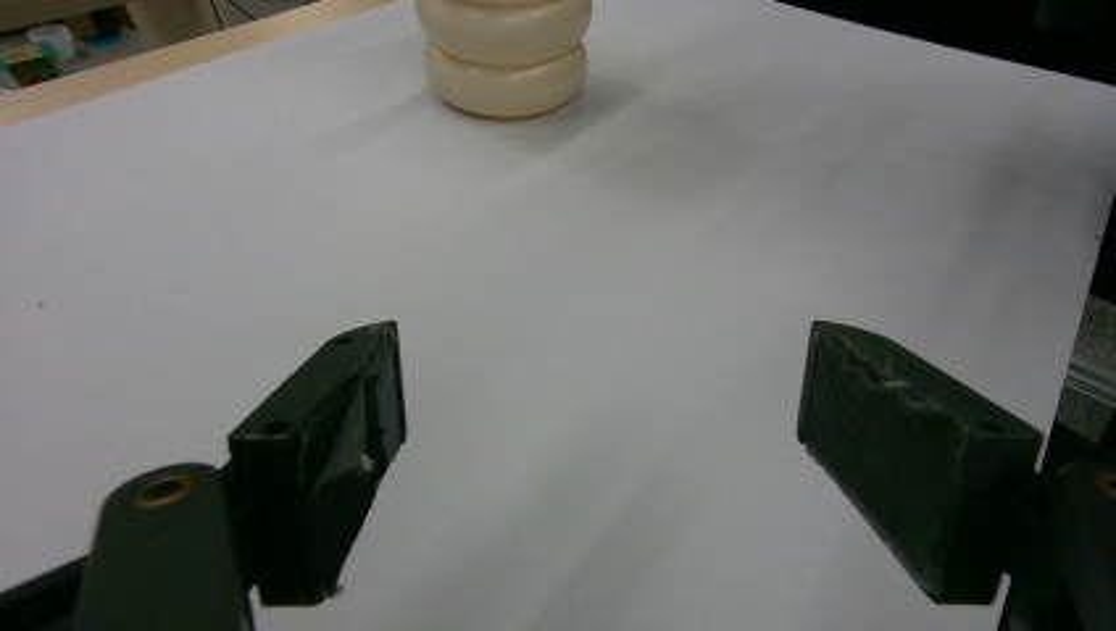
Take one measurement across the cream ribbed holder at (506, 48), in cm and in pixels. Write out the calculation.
Actual size ~ 9.7 cm
Edge pixels: (425, 59), (585, 59)
Size in the image = 585 - 425 = 160 px
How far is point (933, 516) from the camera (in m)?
0.07
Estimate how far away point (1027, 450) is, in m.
0.07
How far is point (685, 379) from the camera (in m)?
0.22
